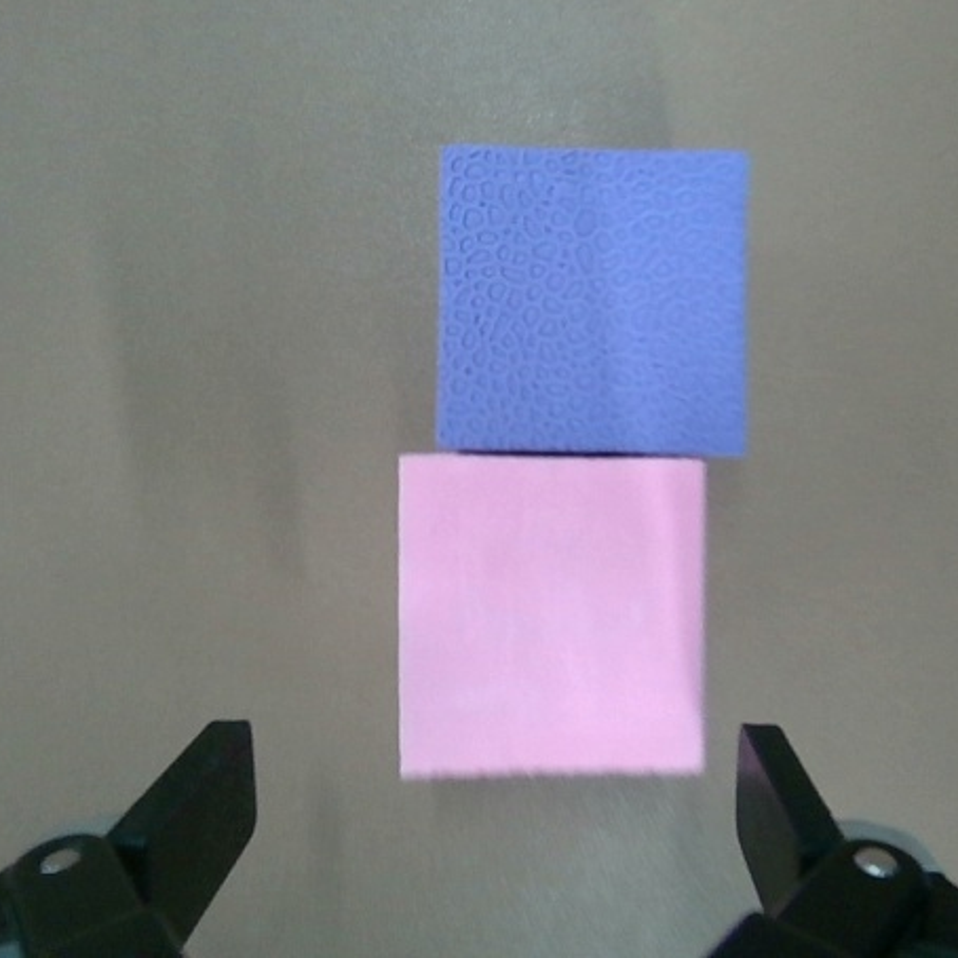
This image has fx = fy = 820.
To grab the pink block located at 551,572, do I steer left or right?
Right
